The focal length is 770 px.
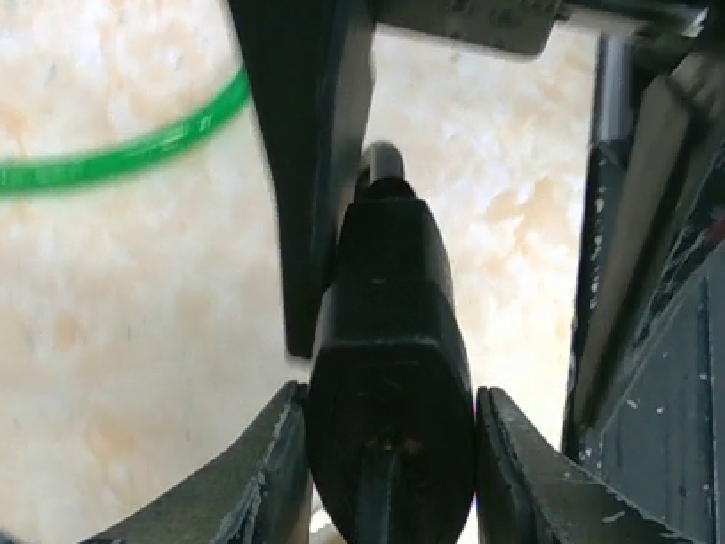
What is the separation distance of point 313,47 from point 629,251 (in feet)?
0.22

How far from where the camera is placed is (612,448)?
0.33 metres

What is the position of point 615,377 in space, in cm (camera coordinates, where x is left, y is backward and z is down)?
(-4.8, -14.4, 2.0)

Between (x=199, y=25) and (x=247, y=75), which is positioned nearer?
(x=247, y=75)

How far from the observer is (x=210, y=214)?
1.153 feet

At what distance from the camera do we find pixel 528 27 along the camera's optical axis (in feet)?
0.51

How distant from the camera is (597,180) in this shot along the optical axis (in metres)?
0.42

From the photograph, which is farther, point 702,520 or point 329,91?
point 702,520

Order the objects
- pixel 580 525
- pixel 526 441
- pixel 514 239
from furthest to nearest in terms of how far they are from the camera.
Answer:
1. pixel 514 239
2. pixel 526 441
3. pixel 580 525

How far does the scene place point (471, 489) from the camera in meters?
0.13

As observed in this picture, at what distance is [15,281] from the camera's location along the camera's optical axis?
314mm

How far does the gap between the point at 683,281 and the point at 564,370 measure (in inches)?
8.75

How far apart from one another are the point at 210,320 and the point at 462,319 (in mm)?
112

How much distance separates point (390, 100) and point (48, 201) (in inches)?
7.07

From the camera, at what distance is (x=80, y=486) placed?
0.28 m

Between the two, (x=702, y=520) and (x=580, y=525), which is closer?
(x=580, y=525)

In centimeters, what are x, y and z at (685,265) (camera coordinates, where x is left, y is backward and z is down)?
(-5.5, -12.9, -0.1)

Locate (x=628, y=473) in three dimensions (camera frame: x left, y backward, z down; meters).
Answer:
(-0.115, -0.322, 0.087)

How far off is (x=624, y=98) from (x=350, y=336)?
14.90 inches

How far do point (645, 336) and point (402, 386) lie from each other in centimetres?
4.9

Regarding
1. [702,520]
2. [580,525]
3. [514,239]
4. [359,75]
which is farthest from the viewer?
[514,239]

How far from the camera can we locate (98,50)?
0.39m

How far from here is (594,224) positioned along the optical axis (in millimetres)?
401
